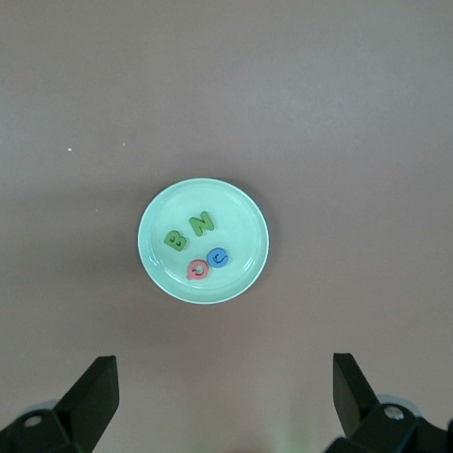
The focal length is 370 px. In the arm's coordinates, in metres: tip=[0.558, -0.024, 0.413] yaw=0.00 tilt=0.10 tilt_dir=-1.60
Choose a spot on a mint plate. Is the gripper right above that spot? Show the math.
Mint plate: pixel (228, 212)
Where the gripper would land: (240, 208)
Offset right in the image ≈ -0.018 m
Offset up in the image ≈ -0.007 m
Image right, in the arm's axes = (cos(yaw), sin(yaw)) = (cos(0.00), sin(0.00)) = (1.000, 0.000)
Image up, in the arm's axes = (-sin(yaw), cos(yaw)) = (0.000, 1.000)
Move = offset right × image right + offset up × image up = -0.018 × (1.000, 0.000) + (-0.007) × (0.000, 1.000) = (-0.018, -0.007) m
Target = tip + move = (0.558, -0.024) + (-0.018, -0.007) = (0.540, -0.031) m
Length of the move = √((-0.018)² + (-0.007)²) = 0.019 m
Lined up (within 0.02 m)? 0.019 < 0.02, so yes
